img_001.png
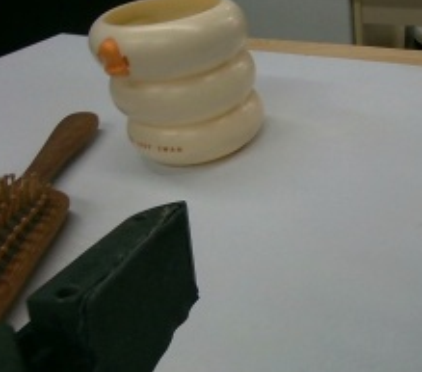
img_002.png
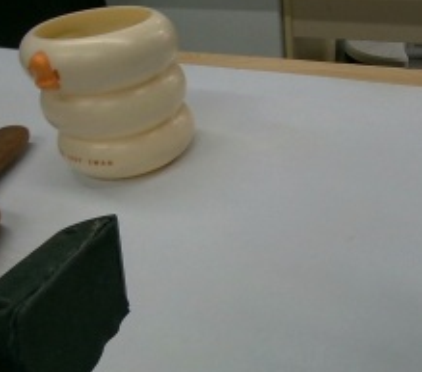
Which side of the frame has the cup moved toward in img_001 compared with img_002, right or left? Right
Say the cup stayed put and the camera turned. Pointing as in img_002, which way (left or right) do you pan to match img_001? Left
